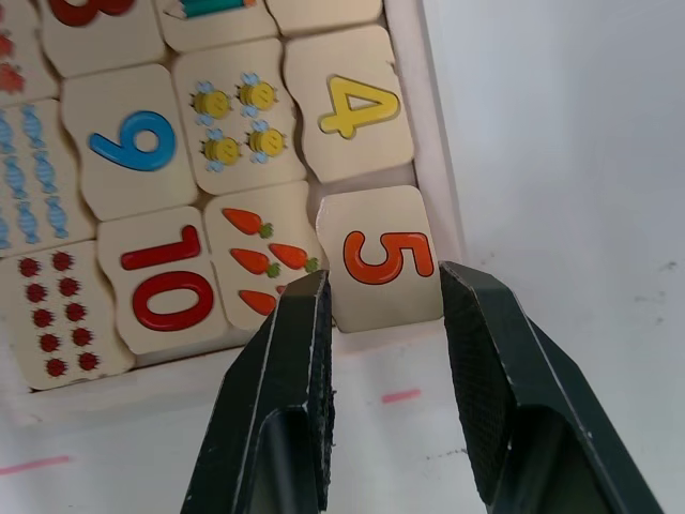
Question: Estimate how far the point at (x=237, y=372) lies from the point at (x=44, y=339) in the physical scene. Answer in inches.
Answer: 3.0 inches

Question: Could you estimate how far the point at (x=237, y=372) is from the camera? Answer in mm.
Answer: 67 millimetres

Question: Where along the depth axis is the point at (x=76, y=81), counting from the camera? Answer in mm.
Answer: 101 millimetres

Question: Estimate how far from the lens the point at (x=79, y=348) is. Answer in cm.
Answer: 11.0 centimetres

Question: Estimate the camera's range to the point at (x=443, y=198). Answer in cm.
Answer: 11.2 centimetres

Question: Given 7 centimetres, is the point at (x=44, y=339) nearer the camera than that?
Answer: no

